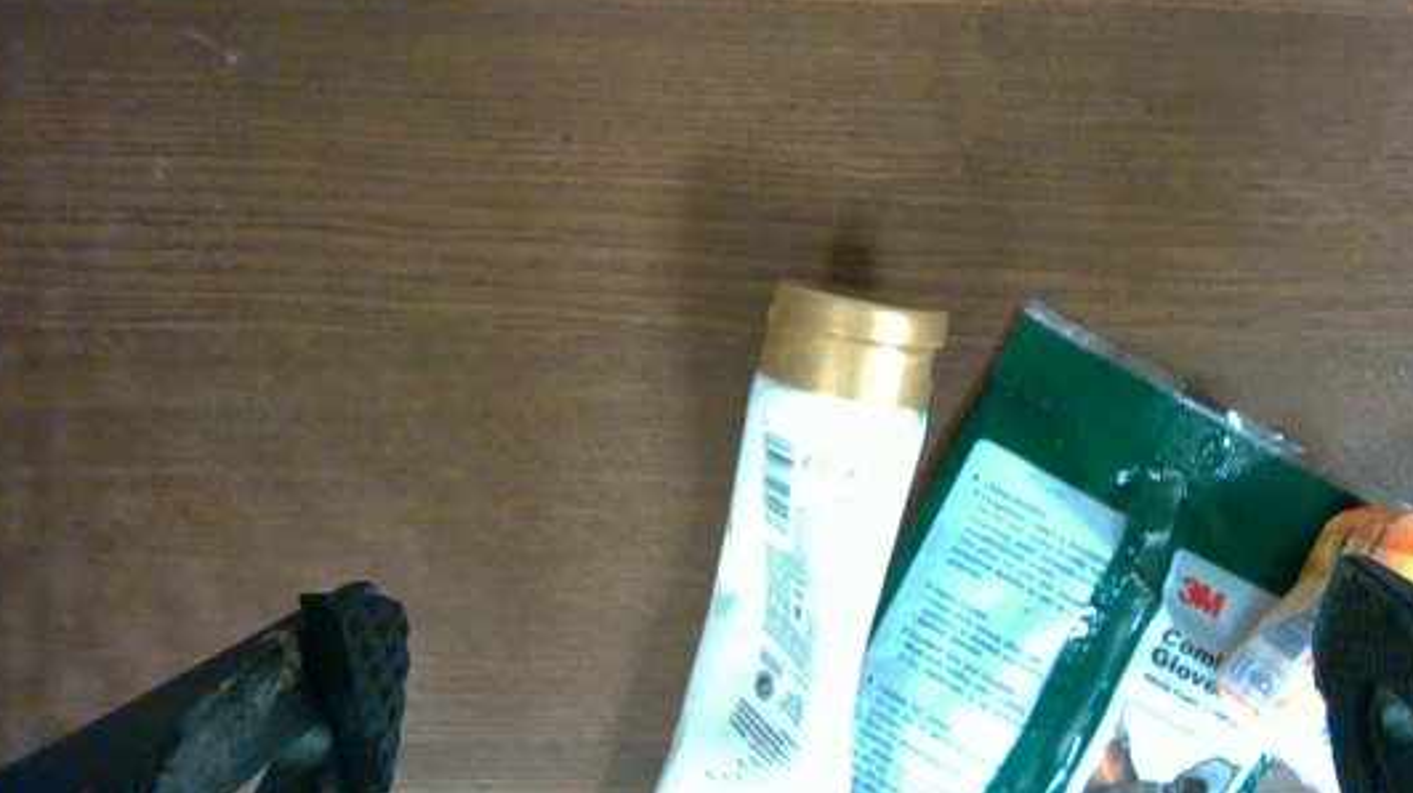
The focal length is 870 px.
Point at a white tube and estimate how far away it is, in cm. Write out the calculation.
Location: (828, 451)
Edges: (726, 542), (882, 574)
Span in pixels = √((882 − 726)² + (574 − 542)²) = 159 px
True span ≈ 4.3 cm
Distance = focal length × true span / span in pixels = 870 × 4.3 / 159 = 23.5 cm
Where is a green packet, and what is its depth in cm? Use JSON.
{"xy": [1126, 512], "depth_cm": 26.2}
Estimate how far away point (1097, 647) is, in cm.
25.8
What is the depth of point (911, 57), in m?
0.27
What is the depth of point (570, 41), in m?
0.26
